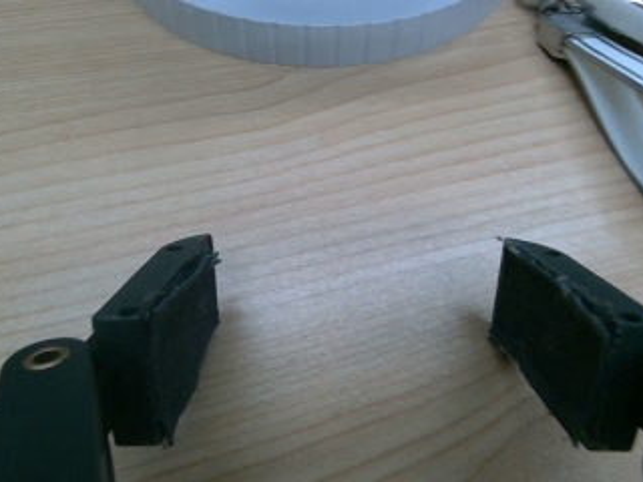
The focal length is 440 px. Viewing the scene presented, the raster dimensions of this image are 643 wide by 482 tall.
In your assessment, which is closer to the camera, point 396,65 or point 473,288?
point 473,288

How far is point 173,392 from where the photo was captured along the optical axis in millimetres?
70

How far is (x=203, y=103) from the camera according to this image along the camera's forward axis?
5.59 inches

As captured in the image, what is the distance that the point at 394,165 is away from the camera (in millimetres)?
131

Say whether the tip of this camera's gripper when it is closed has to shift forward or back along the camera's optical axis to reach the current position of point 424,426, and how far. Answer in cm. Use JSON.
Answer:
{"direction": "back", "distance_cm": 1.9}

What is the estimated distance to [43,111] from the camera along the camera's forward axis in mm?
139

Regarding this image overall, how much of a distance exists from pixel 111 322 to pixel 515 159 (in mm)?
119

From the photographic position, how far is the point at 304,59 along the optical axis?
149mm

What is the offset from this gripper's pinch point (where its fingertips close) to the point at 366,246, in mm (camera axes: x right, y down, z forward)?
(4, -6, 3)

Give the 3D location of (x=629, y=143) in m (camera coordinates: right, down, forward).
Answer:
(0.091, -0.029, 0.129)

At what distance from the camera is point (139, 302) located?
6.6 centimetres

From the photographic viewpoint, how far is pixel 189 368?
0.252ft

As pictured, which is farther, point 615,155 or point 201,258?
point 615,155

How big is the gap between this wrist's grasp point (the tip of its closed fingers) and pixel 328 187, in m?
0.027

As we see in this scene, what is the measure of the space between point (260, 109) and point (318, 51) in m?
0.029

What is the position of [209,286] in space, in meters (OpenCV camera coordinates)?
(-0.022, 0.009, 0.085)

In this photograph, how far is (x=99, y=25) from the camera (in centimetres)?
16.2

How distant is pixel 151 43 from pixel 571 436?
169 millimetres

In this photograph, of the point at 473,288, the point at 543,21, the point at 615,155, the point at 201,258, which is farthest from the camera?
the point at 543,21

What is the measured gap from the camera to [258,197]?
0.407 feet

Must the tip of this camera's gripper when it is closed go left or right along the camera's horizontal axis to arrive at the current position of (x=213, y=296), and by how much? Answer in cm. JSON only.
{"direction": "left", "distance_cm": 3.0}

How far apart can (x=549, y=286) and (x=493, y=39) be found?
0.122 meters

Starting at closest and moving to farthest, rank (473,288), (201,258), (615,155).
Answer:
(201,258), (473,288), (615,155)

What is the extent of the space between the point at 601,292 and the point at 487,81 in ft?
0.338

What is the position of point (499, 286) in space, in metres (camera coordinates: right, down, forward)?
(0.036, 0.009, 0.089)
